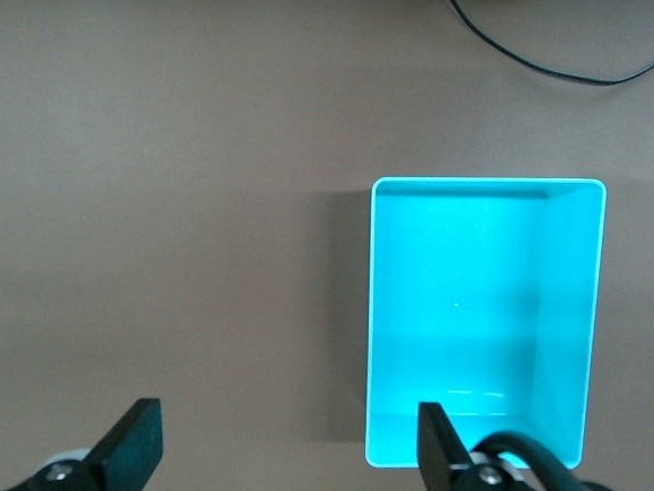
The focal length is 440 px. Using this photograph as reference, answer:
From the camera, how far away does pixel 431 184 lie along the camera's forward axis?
1.620ft

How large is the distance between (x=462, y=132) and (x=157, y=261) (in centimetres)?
41.8

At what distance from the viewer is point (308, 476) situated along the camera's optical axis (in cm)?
59.1

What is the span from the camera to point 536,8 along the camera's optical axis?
524 millimetres

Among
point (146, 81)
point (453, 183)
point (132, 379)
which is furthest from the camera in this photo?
point (132, 379)

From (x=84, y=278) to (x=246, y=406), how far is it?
0.891ft

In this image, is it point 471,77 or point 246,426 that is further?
point 246,426

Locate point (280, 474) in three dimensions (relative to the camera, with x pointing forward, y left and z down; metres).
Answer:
(0.591, 0.064, 0.314)

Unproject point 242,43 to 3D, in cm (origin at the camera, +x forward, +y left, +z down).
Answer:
(52.8, 10.2, -24.4)

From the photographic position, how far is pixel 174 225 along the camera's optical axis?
1.813ft

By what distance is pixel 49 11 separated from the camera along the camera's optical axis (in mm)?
523

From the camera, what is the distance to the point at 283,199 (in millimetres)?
549

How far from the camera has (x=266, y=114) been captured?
0.537 metres

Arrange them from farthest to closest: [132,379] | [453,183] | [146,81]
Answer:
[132,379], [146,81], [453,183]

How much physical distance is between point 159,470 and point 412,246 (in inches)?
18.06

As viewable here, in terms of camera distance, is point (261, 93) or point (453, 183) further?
point (261, 93)

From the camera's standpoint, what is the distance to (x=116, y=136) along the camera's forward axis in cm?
54.0

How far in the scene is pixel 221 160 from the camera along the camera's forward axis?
544 mm

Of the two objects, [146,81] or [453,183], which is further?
[146,81]

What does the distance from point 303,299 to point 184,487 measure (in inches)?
12.37

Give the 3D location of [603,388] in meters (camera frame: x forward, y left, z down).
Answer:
(0.577, -0.368, 0.191)

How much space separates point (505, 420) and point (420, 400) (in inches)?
4.52

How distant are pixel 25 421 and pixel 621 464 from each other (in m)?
0.815
